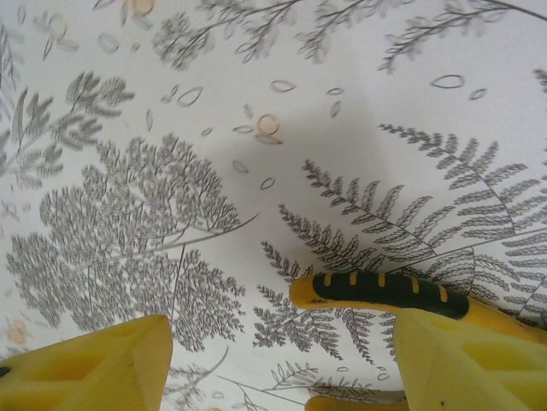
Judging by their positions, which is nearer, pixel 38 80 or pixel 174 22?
pixel 174 22

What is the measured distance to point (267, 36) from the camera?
110mm

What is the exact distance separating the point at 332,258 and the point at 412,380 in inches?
2.12

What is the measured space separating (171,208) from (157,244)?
0.02 meters

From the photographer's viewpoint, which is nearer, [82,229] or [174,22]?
[174,22]

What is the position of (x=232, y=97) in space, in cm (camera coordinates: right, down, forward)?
(-1.6, -3.9, 12.0)

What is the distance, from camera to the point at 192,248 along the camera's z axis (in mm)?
147

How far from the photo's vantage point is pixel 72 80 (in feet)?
0.45

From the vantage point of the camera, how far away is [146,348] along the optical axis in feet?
0.26

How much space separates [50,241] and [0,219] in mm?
34

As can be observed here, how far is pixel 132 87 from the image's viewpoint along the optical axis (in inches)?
5.14

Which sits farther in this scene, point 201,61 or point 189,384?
point 189,384

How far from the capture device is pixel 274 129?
120mm

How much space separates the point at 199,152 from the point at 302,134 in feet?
0.14

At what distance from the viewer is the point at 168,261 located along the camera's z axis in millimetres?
154

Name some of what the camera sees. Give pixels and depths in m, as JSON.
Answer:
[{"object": "yellow-and-black handle", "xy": [385, 291], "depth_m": 0.113}]

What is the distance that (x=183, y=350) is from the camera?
170 millimetres

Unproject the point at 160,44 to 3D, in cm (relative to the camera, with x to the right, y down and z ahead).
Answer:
(-4.3, -5.9, 12.2)
